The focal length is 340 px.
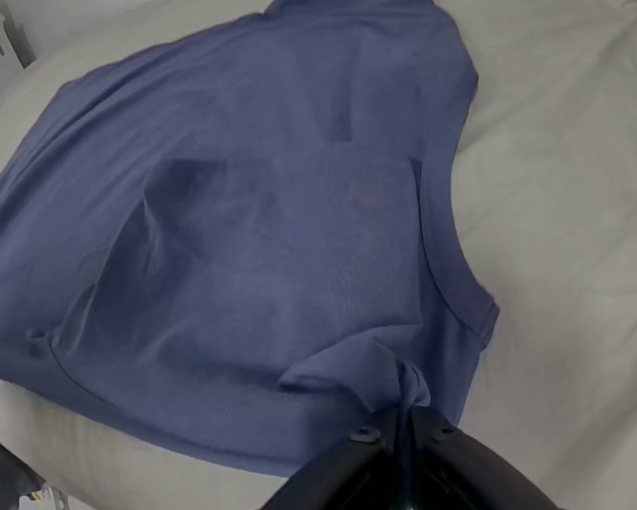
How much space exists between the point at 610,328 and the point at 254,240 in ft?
0.637

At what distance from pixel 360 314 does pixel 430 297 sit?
3.4cm

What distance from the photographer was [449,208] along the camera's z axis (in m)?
0.171

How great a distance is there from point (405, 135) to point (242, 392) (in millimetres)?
177

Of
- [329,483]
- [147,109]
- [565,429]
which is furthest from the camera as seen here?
[147,109]

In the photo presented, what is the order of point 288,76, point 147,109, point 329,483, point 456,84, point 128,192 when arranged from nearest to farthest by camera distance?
1. point 329,483
2. point 456,84
3. point 128,192
4. point 288,76
5. point 147,109

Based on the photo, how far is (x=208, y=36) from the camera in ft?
1.248

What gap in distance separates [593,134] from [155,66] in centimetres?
48.7

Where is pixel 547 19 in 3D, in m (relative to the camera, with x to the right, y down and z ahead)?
(0.248, -0.290, 0.275)

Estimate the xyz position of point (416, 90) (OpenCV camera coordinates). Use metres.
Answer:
(0.067, -0.122, 0.226)

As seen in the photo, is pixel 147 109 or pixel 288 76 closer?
pixel 288 76

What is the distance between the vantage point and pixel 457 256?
15.6 centimetres

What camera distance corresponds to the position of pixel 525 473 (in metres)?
0.102

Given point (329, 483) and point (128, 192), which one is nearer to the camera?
point (329, 483)

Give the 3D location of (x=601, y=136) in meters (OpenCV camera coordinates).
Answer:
(0.198, -0.091, 0.176)

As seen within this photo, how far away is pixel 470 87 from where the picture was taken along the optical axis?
21.8 cm

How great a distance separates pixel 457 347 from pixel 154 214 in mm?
203

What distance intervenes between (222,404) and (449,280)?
0.414ft

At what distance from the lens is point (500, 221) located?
16.4 cm

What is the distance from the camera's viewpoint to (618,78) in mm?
204

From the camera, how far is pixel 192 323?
180mm

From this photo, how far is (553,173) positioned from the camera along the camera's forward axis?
0.560ft

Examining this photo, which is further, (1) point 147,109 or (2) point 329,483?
(1) point 147,109
